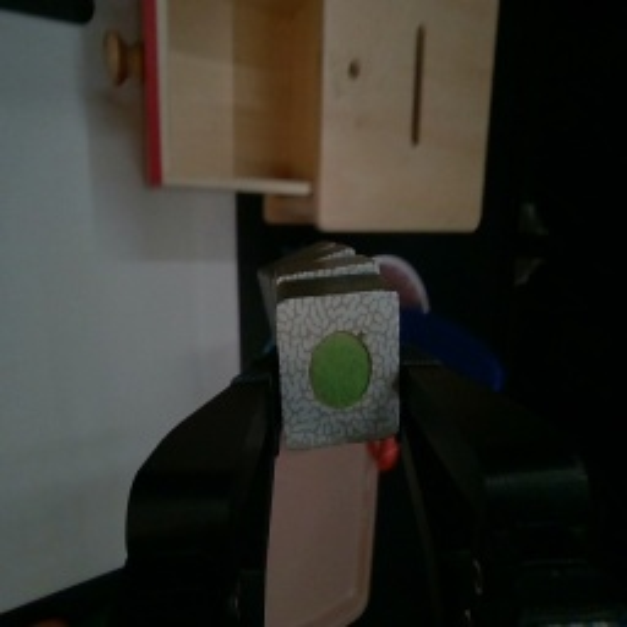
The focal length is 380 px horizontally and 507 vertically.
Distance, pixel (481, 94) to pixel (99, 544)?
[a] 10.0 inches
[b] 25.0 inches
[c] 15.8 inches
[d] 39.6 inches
[c] 15.8 inches
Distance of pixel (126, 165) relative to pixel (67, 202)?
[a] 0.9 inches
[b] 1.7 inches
[b] 1.7 inches
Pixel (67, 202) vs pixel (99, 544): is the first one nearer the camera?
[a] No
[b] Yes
[b] Yes
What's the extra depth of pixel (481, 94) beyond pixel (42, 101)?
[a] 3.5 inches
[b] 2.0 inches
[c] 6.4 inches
[b] 2.0 inches
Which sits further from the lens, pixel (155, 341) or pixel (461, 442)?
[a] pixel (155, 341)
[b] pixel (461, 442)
[a] pixel (155, 341)
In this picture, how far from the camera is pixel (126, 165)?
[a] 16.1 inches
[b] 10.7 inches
[b] 10.7 inches
